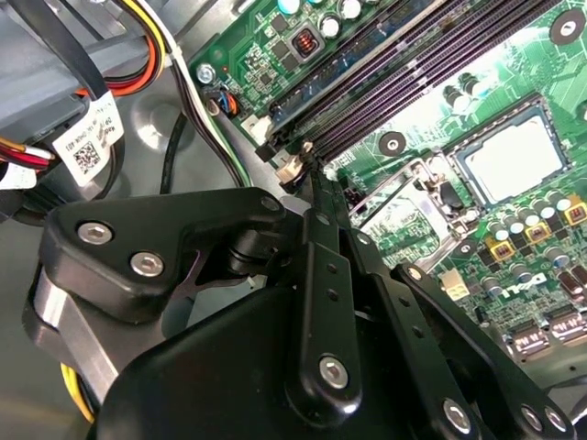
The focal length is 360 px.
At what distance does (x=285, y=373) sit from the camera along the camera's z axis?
0.066m

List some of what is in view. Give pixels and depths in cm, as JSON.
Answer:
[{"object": "green motherboard", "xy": [431, 115], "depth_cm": 15.6}, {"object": "cpu", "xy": [508, 160], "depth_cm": 15.7}]

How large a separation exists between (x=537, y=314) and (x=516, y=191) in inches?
4.01

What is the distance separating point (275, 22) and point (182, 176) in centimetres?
8.9

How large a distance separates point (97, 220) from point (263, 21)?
0.335 feet

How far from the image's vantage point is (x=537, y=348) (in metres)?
0.225

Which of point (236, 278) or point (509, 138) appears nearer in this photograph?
point (236, 278)

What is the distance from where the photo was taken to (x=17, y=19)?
7.9 centimetres

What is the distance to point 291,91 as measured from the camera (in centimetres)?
14.7

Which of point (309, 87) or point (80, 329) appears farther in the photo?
point (309, 87)

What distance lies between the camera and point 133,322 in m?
0.071

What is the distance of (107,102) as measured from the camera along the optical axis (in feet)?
0.303

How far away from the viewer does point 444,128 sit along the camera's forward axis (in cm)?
15.9

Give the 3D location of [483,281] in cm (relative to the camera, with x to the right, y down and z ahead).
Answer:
(10.9, 3.6, 20.5)

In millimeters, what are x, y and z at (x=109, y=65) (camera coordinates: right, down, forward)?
(-53, -44, 103)

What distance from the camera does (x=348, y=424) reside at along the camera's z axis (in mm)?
63

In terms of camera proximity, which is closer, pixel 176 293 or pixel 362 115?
pixel 176 293

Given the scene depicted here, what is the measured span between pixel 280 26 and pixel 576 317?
23.1cm
